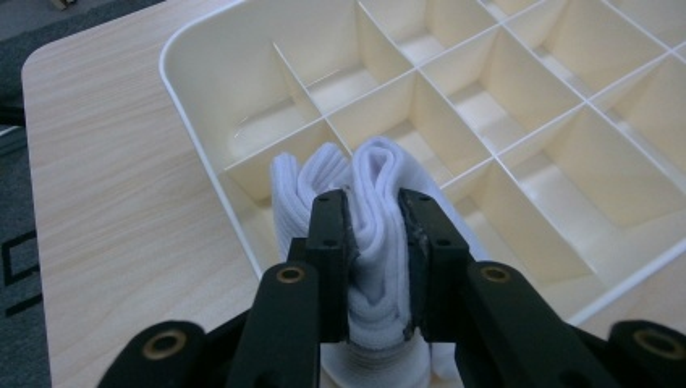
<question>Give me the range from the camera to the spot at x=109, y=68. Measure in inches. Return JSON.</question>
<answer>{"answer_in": 10.6}</answer>
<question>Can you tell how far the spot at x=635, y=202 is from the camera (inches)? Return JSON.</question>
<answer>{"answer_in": 7.1}</answer>
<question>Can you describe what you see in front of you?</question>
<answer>My black gripper is holding a folded piece of pale, ribbed fabric, which looks like a sock, over a cream organiser divided into compartments. The organiser rests on a light table with a wood-grain surface, and a dark grey floor shows to the left.</answer>
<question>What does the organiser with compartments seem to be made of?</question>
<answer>It seems to be made of plastic.</answer>
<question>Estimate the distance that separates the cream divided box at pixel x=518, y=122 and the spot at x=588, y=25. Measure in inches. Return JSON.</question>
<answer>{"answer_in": 2.7}</answer>
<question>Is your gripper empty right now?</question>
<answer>No, my gripper is holding something.</answer>
